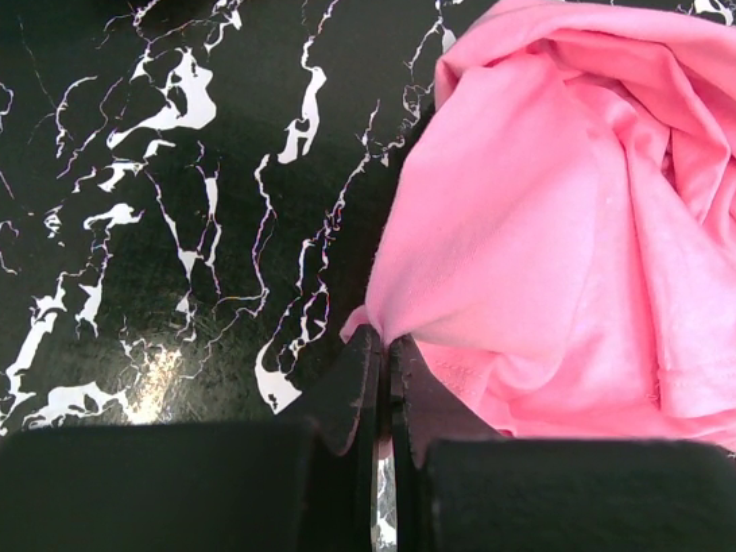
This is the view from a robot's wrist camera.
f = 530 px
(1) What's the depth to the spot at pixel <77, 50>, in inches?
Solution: The estimated depth of the spot at pixel <77, 50> from the camera is 9.4 in.
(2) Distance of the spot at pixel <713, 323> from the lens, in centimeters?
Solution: The camera sees the spot at pixel <713, 323> at a depth of 21.7 cm.
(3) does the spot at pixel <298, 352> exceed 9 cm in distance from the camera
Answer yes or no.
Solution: yes
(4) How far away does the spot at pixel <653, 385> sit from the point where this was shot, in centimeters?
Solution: From where the picture was taken, the spot at pixel <653, 385> is about 22.0 cm away.
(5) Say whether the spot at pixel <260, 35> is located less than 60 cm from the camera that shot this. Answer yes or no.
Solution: yes
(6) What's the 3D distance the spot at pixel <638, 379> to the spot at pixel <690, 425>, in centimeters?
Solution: The distance from the spot at pixel <638, 379> to the spot at pixel <690, 425> is 3.2 cm.
